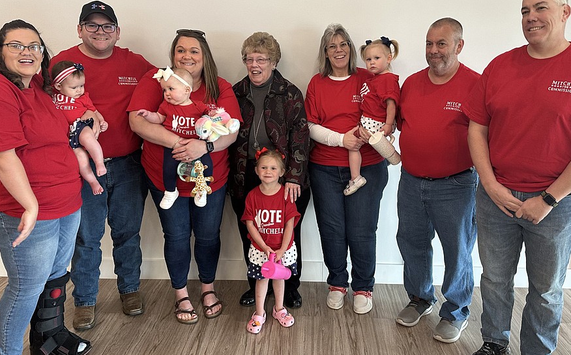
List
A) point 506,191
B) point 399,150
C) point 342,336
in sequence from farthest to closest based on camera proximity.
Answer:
point 399,150
point 342,336
point 506,191

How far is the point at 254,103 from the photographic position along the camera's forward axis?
8.90ft

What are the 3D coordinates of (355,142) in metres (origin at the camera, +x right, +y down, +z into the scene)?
(0.37, -0.18, 2.61)

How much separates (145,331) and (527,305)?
1897 millimetres

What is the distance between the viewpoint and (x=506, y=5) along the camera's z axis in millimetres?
2895

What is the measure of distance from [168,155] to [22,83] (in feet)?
2.40

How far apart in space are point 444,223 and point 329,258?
75 cm

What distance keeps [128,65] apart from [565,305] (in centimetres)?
288

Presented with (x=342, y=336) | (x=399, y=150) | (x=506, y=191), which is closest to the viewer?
(x=506, y=191)

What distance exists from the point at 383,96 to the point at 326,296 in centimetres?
128

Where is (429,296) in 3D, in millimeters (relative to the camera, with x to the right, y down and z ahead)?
(809, 671, 2779)

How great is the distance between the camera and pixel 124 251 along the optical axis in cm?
284

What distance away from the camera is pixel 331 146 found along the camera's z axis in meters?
2.72

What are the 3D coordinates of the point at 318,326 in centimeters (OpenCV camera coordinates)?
(18, 81, 270)

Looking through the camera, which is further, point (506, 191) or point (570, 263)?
point (570, 263)

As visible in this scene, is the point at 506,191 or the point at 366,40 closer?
the point at 506,191

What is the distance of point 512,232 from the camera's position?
7.03 feet

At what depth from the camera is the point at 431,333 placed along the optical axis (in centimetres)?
261

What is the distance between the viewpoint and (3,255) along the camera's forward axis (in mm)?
2065

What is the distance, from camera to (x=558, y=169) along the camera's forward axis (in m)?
1.96

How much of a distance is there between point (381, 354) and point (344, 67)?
150 cm

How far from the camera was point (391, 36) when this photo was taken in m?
2.96

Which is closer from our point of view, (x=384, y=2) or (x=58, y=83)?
(x=58, y=83)
